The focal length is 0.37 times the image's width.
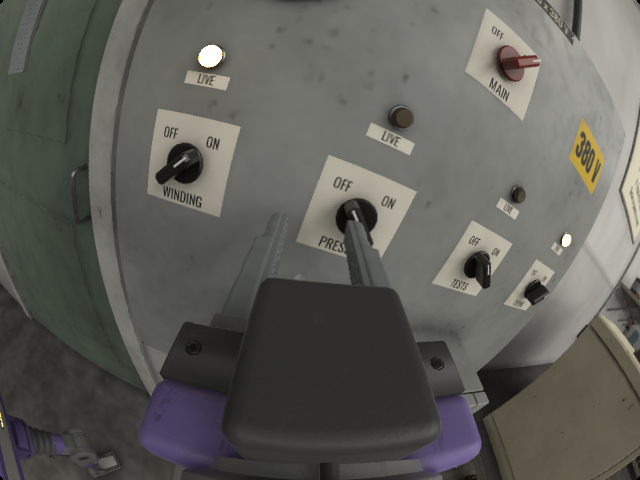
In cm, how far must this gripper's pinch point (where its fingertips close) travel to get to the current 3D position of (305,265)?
9.0

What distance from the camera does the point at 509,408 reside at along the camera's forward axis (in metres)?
0.400

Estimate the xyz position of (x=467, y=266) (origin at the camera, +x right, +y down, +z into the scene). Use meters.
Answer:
(0.176, 0.032, 0.247)

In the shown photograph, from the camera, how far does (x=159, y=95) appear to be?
159mm

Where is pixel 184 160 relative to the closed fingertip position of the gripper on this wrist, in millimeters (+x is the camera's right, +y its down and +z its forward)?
(-106, -54, -6)

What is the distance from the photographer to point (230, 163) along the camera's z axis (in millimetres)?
196

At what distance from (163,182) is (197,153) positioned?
39 mm

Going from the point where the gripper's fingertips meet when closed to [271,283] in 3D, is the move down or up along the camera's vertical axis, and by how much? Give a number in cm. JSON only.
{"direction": "down", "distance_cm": 1.8}

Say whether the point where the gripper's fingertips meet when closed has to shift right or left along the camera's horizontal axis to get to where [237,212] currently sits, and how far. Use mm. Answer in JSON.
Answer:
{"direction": "left", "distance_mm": 77}

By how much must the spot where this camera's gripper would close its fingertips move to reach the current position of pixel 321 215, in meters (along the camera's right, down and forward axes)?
(0.004, -0.014, 0.054)

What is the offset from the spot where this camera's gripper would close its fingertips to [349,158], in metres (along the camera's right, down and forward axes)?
(0.028, -0.061, 0.029)

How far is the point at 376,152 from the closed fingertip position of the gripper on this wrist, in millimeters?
89

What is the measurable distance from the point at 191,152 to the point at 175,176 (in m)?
0.032

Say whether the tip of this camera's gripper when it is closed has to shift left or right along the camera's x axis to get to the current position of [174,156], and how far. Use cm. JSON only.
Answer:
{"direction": "left", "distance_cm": 13.1}

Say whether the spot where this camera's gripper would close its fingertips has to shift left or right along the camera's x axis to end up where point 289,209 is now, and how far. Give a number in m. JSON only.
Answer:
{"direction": "left", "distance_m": 0.026}

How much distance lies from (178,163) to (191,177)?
0.031 meters

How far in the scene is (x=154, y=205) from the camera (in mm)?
213

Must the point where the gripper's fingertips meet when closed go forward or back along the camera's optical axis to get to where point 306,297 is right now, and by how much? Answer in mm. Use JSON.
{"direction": "back", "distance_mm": 123}

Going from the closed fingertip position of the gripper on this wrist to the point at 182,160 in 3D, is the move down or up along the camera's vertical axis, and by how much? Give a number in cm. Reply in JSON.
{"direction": "up", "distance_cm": 5.4}

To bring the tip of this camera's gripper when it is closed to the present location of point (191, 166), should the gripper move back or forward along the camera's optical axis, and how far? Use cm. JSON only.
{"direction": "forward", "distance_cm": 2.0}
